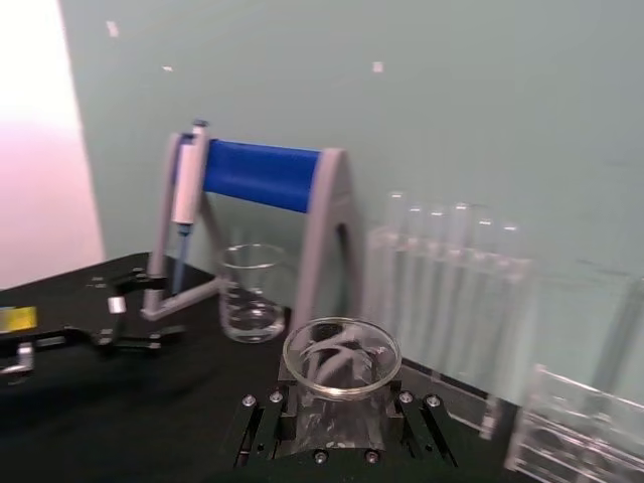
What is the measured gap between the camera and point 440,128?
424 millimetres

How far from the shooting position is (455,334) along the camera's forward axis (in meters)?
0.470

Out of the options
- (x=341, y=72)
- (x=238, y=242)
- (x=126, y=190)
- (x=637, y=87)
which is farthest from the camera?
(x=126, y=190)

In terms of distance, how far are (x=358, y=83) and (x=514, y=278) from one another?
0.282m

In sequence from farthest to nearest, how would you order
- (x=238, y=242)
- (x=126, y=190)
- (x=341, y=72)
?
(x=126, y=190)
(x=238, y=242)
(x=341, y=72)

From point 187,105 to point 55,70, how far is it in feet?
1.489

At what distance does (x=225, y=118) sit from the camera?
0.634 m

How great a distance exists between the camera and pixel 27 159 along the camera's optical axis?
896 millimetres

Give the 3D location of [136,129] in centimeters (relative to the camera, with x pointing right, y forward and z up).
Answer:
(-37.5, 80.7, 23.1)

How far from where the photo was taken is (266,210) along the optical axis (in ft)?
2.089

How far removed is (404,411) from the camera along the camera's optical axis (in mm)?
139

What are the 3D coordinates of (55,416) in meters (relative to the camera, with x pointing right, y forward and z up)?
(-0.280, 0.417, -0.185)

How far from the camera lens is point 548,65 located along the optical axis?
1.144 ft

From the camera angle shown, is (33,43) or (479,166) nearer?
(479,166)

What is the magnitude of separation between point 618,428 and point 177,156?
23.48 inches

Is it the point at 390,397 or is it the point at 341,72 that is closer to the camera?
the point at 390,397

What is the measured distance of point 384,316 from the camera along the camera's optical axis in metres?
0.469

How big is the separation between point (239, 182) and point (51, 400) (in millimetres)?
326

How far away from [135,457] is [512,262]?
0.399 metres

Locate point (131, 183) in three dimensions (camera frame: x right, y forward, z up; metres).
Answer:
(-0.420, 0.880, 0.130)

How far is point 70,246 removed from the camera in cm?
101.2

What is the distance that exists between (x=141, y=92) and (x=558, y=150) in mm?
723

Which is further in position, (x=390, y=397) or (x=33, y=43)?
(x=33, y=43)
